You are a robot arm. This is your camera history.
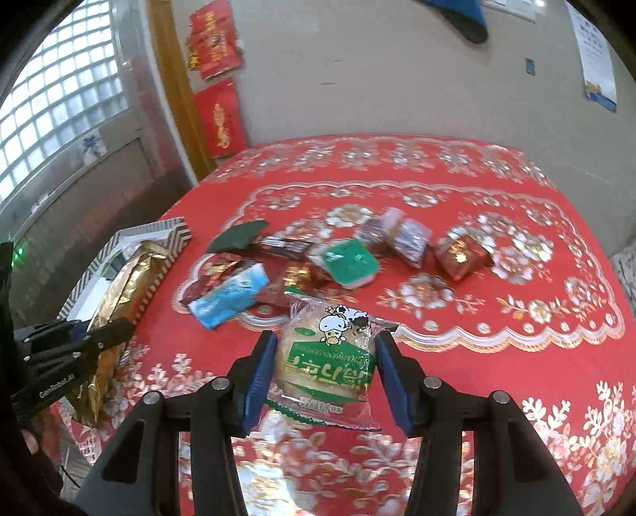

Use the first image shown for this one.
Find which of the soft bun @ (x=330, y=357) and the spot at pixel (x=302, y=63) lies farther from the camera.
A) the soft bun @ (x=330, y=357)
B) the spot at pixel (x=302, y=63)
B
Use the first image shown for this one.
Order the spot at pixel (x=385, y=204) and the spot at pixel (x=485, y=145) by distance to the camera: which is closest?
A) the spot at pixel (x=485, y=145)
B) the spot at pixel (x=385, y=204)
B
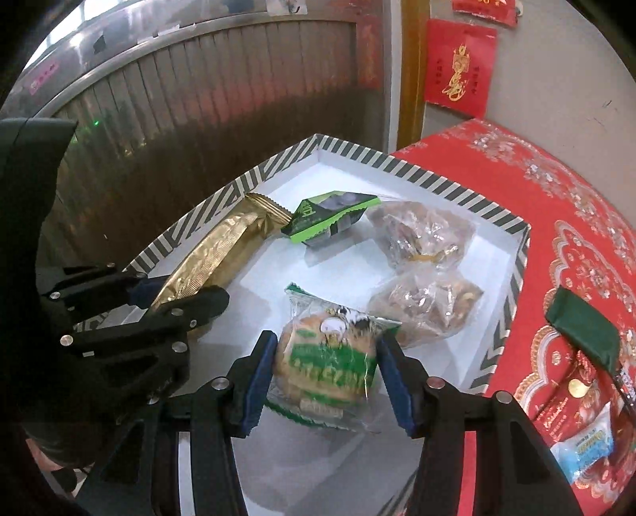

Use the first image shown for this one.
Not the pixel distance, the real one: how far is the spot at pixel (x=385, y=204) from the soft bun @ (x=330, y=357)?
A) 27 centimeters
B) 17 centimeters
A
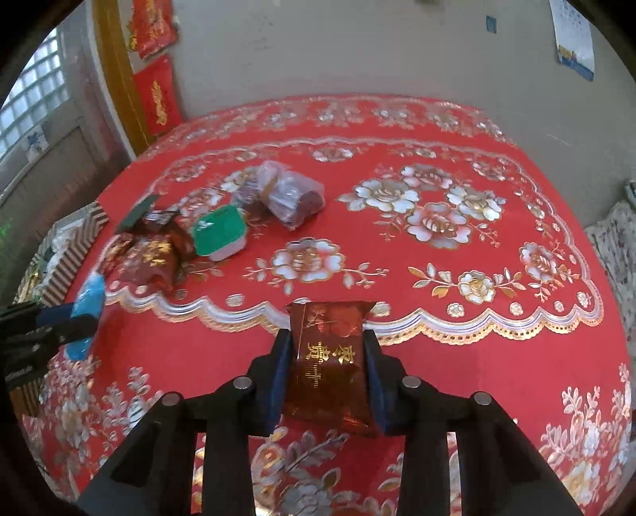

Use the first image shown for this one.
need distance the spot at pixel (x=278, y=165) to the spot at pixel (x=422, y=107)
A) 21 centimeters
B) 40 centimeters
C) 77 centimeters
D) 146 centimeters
B
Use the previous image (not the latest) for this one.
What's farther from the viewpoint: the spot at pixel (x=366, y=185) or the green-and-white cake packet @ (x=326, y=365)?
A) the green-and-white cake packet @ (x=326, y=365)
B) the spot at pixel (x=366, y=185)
B
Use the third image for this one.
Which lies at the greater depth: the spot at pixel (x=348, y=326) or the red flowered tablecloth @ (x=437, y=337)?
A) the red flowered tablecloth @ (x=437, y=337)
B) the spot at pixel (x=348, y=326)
A
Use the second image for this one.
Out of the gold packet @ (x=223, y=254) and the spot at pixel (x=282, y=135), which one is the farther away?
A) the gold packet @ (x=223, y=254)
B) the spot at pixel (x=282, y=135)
B
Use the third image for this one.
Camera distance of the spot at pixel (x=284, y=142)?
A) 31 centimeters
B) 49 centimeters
A
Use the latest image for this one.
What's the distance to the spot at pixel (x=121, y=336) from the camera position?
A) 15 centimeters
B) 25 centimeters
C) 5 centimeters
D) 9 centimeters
A
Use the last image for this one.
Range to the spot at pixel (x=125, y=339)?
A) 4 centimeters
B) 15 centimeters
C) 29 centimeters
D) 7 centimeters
B
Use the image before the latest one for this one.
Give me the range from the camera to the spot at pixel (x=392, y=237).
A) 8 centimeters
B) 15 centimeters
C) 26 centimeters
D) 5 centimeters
B
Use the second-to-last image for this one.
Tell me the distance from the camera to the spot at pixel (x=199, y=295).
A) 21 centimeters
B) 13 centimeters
B
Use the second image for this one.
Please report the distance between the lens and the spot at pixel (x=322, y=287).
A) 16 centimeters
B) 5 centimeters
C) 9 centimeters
A
